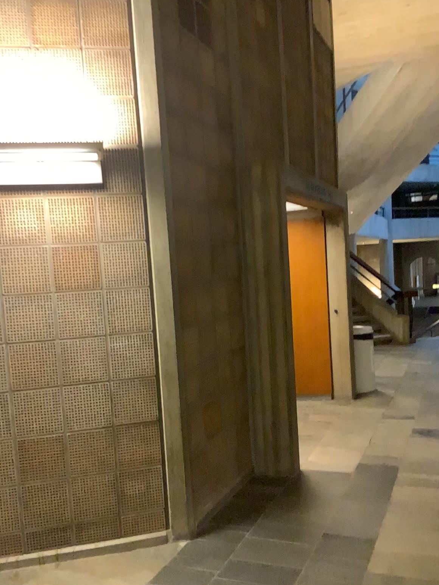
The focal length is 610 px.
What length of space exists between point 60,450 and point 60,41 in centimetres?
215

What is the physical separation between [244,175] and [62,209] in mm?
1642

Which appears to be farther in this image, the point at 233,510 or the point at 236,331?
the point at 236,331

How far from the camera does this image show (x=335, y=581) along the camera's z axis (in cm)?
283

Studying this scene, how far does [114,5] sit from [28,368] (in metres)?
1.96

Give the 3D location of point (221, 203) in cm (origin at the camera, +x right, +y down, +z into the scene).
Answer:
(2, -61, 418)

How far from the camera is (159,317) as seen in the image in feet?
10.9

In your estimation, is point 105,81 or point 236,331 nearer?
point 105,81

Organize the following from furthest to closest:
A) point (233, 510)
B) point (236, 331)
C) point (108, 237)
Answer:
point (236, 331) > point (233, 510) > point (108, 237)

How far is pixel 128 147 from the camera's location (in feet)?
10.8

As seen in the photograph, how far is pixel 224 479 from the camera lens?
4.04 metres

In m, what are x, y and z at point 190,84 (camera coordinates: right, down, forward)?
(-0.18, -1.27, 3.75)

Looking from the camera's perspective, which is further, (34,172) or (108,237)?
(108,237)

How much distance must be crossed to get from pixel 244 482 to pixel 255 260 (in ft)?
5.14

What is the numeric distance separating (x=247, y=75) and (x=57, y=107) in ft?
6.67

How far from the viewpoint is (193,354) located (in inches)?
144

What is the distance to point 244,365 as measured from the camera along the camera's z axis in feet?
14.5

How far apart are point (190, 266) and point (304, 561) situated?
5.76 ft

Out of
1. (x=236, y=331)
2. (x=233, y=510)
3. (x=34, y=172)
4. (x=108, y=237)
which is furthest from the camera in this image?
(x=236, y=331)

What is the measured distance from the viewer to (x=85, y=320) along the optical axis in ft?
10.8

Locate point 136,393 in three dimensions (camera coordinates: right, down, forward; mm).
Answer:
(-459, 564, 3355)

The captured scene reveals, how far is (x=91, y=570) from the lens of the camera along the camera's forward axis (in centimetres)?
307

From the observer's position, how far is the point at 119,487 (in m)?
3.34
